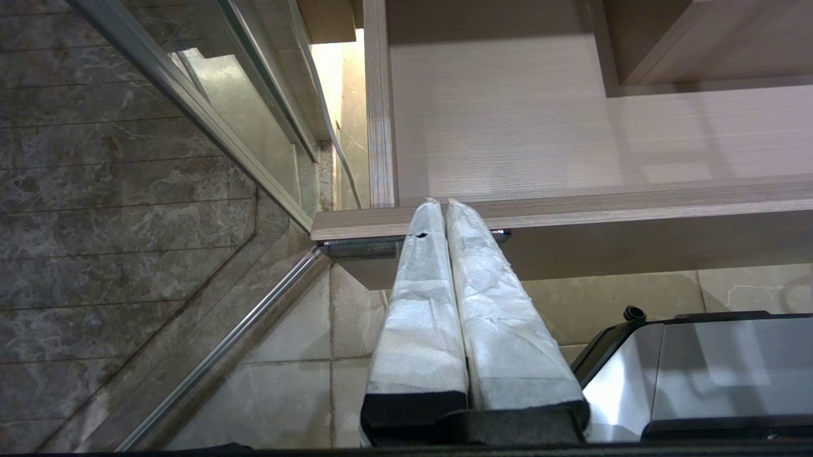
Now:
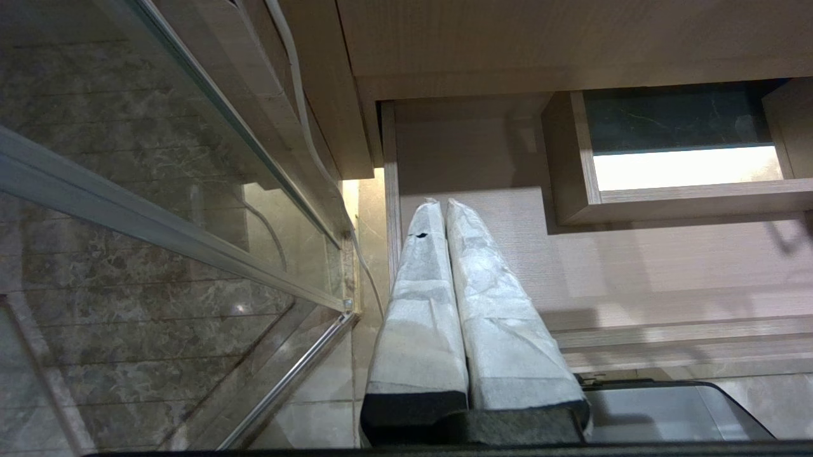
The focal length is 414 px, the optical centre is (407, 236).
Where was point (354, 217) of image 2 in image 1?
[334, 127]
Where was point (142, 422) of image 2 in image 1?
[46, 387]
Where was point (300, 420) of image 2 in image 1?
[259, 385]
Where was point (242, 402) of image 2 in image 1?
[181, 360]
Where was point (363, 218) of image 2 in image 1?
[346, 129]
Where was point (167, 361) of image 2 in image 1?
[85, 308]
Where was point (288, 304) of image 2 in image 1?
[247, 234]
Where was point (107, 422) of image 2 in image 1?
[1, 388]
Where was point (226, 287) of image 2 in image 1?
[167, 213]
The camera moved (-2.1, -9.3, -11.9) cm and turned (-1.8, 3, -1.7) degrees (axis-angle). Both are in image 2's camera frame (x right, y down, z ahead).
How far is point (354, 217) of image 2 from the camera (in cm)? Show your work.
Match in image 1: (334, 127)
Lens distortion: small
With the camera's turn undone = (334, 127) rotated by (1.8, -3, 1.7) degrees = (314, 109)
Parallax in y = 109 - 217 = -108 px
Pixels from centre = 109 - 236 = -127 px
Depth = (focal length * move down - pixels from centre * move ahead) / parallax = (414 * (-9.3) - (-127) * (-11.9)) / (-108) = (-3850.2 - 1511.3) / (-108) = -5361.5 / (-108) = 49.6 cm
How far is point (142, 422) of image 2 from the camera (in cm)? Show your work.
Match in image 1: (46, 387)
Lens distortion: small
With the camera's turn undone = (46, 387) rotated by (1.8, -3, 1.7) degrees = (6, 368)
Parallax in x = 6 - 142 = -136 px
Pixels from centre = 6 - 407 = -401 px
Depth = (focal length * move right - pixels from centre * move ahead) / parallax = (414 * (-2.1) - (-401) * (-11.9)) / (-136) = (-869.4 - 4771.9) / (-136) = -5641.3 / (-136) = 41.5 cm
